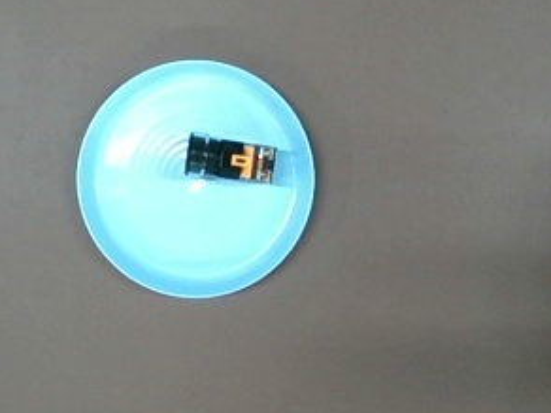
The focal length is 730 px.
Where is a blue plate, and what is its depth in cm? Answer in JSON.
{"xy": [187, 236], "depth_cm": 58.3}
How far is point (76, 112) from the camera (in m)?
0.58
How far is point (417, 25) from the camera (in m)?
0.58
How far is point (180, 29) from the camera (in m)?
0.58
